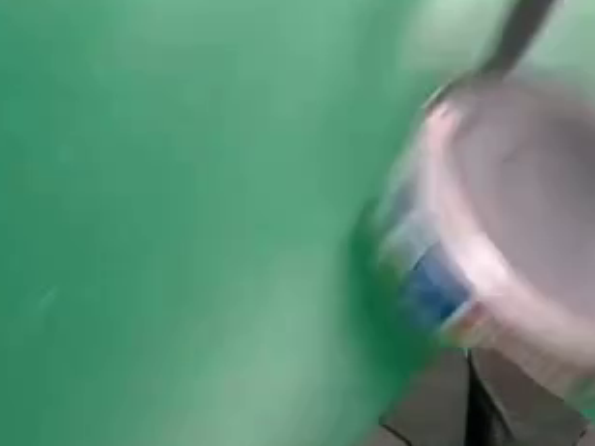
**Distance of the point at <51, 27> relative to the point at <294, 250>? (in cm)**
8.5

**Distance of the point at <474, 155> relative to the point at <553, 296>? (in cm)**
3.7

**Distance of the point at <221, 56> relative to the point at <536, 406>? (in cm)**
14.5

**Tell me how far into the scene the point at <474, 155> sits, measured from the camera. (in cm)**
13.7

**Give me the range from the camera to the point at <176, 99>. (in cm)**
17.5

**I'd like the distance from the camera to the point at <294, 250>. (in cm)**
15.8

